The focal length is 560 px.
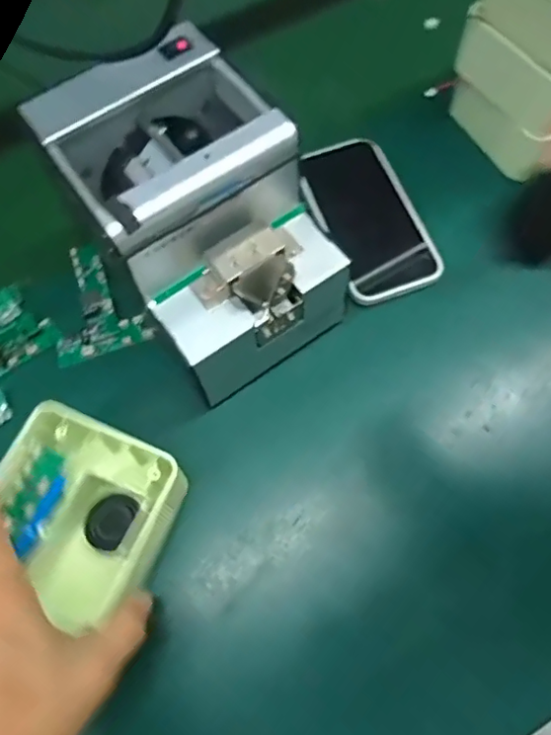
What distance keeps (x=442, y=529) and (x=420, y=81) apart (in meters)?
0.417

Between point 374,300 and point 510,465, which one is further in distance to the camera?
point 510,465

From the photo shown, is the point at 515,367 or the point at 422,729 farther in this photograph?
the point at 515,367

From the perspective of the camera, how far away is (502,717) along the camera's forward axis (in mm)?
416

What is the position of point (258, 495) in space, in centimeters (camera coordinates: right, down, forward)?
(-1.5, 11.3, 49.3)

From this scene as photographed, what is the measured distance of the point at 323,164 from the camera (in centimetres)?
47.9

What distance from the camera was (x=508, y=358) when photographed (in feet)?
1.576

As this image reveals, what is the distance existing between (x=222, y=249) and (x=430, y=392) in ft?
0.860

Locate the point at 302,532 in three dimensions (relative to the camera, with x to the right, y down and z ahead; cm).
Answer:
(2.4, 14.6, 49.0)

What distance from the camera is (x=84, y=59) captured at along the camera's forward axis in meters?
0.644

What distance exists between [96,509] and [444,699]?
30.1cm

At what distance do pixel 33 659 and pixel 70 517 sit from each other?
0.109m

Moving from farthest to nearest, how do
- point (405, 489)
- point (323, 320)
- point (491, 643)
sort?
point (405, 489)
point (491, 643)
point (323, 320)

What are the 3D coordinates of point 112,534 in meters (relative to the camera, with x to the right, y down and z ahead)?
(-0.108, 0.111, 0.369)

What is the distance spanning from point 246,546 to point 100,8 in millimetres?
591

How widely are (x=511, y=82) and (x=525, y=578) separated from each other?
39.2 cm

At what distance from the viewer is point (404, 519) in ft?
1.635

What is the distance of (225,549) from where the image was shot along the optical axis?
0.464 meters

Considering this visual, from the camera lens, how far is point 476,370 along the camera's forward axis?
49.3 cm

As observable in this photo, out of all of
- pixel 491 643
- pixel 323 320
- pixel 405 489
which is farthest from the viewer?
pixel 405 489

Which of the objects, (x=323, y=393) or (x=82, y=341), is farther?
(x=323, y=393)

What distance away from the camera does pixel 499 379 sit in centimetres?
48.8

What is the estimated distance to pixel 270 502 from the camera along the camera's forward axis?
1.620 feet
